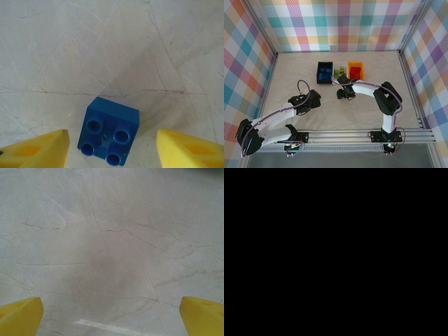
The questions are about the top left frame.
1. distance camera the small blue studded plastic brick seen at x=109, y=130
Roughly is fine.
8 cm.
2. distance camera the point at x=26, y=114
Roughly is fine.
11 cm.
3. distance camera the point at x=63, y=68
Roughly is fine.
10 cm.
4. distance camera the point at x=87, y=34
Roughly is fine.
9 cm.
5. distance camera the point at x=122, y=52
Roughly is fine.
9 cm.
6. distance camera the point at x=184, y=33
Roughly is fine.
8 cm.
